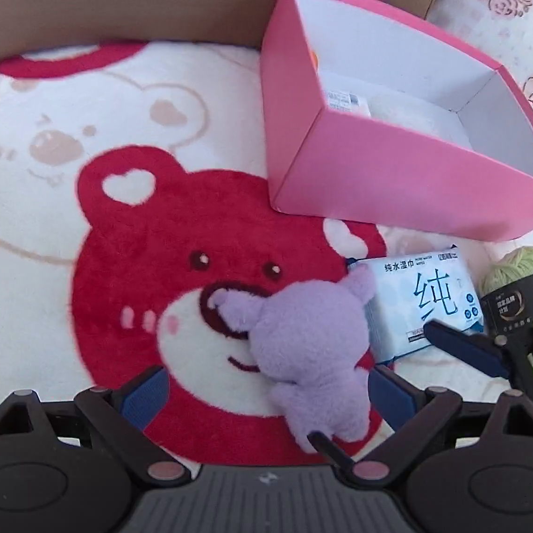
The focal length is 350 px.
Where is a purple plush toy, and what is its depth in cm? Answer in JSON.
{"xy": [308, 334], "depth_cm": 19.6}
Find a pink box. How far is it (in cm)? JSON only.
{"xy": [458, 157], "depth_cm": 18.7}
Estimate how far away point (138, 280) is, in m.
0.213
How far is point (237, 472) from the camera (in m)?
0.060
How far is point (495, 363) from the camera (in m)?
0.151
